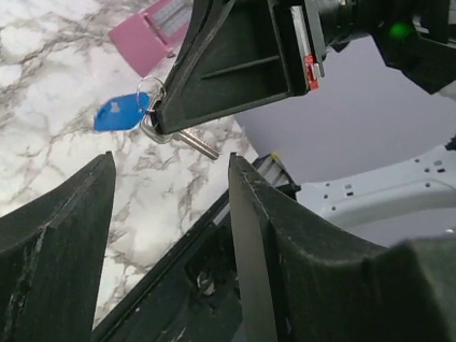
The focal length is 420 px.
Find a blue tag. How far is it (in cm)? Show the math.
Position in the image: (117, 110)
Opposite edges: (94, 120), (148, 107)
Size in the image = √((148 − 94)² + (120 − 107)²) = 56 px
True size ≈ 2.7 cm
Distance = focal length × true size ÷ size in the image = 420 × 2.7 ÷ 56 = 20.2 cm
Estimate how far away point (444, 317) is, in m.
0.031
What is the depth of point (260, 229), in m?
0.086
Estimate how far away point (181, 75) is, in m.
0.220
